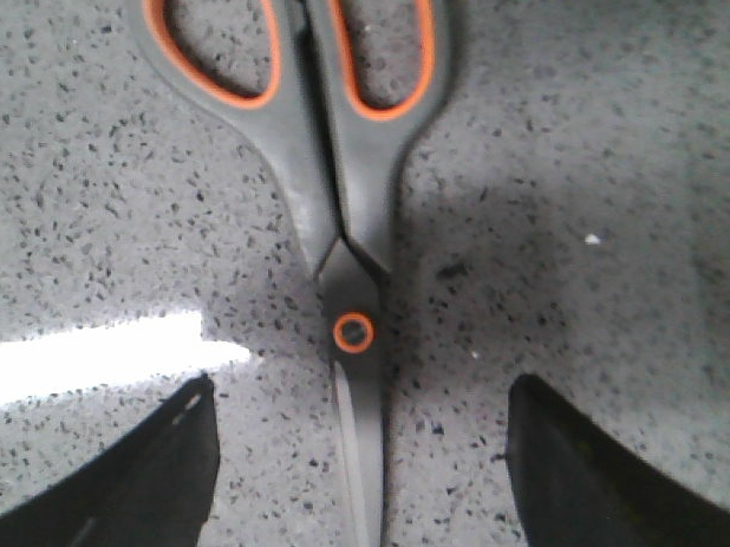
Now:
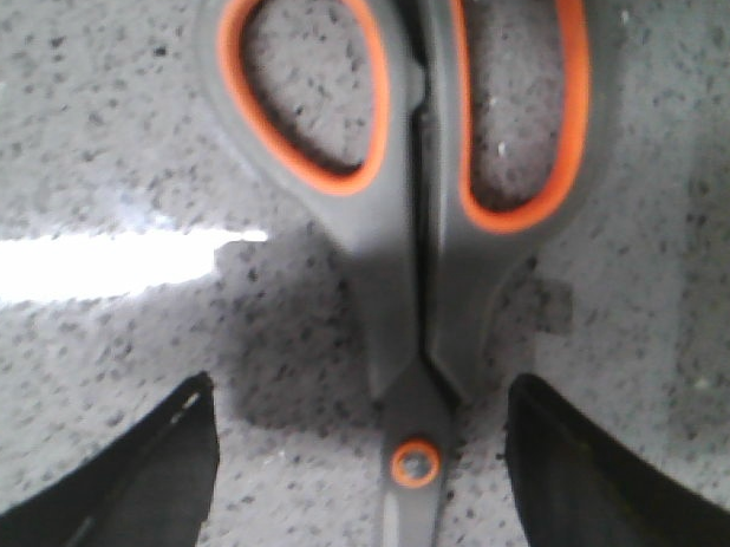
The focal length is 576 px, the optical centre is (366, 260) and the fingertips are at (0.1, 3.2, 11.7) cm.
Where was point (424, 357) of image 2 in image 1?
[345, 239]
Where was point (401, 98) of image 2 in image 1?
[287, 27]
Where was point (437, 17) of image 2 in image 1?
out of view
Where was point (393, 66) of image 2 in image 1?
[277, 2]
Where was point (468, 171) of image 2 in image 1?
[351, 74]
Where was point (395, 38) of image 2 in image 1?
out of view
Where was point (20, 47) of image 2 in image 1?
[2, 42]
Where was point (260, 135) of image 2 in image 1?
[183, 71]
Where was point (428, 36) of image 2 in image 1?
out of view
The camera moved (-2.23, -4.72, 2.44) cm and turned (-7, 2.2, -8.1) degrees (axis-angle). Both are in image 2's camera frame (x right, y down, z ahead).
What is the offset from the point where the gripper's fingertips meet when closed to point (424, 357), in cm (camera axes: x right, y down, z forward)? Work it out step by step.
Same point in image 1: (345, 239)
Lens distortion: small
Without the rotation = (345, 239) rotated by (7, -2.2, 8.1) degrees = (331, 164)
Parallax in y = 164 - 357 = -193 px
Pixels from centre = 164 - 260 = -96 px
Depth = (focal length * move down - pixels from centre * move ahead) / parallax = (576 * (-4.72) - (-96) * 2.44) / (-193) = (-2718.72 - (-234.24)) / (-193) = -2484.48 / (-193) = 12.9 cm
Right of the camera = (x - centre x) * depth / focal length = (424 - 366) * 12.9 / 576 = 1.3 cm
Down from the camera = (y - centre y) * depth / focal length = (357 - 260) * 12.9 / 576 = 2.2 cm
From the fingertips = (right, down, depth) - fingertips = (1.3, 2.2, 12.9) - (0.1, 3.2, 11.7) = (1.2, -1.0, 1.2) cm
Between the fingers? maybe
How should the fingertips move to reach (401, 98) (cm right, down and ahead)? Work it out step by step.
Same point in image 1: (287, 27)
Lens distortion: small
Without the rotation = (287, 27) rotated by (7, -2.2, 8.1) degrees = (300, -72)
Parallax in y = -72 - 98 = -170 px
Pixels from centre = -72 - 260 = -332 px
Depth = (focal length * move down - pixels from centre * move ahead) / parallax = (576 * (-4.72) - (-332) * 2.44) / (-170) = (-2718.72 - (-810.08)) / (-170) = -1908.64 / (-170) = 11.2 cm
Right of the camera = (x - centre x) * depth / focal length = (401 - 366) * 11.2 / 576 = 0.7 cm
Down from the camera = (y - centre y) * depth / focal length = (98 - 260) * 11.2 / 576 = -3.1 cm
From the fingertips = (right, down, depth) - fingertips = (0.7, -3.1, 11.2) - (0.1, 3.2, 11.7) = (0.6, -6.3, -0.5) cm
Between the fingers? no
